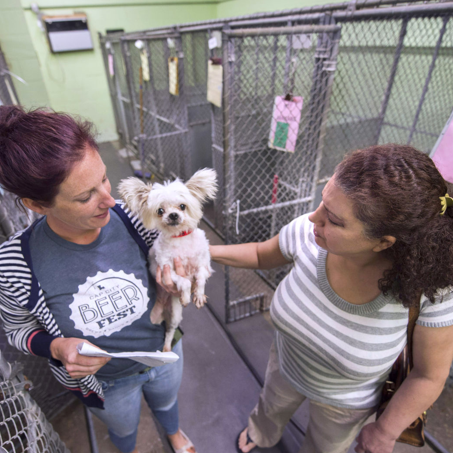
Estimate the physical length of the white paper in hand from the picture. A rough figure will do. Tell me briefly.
About 24cm.

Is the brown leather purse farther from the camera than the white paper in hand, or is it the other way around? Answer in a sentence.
I'd go with the brown leather purse.

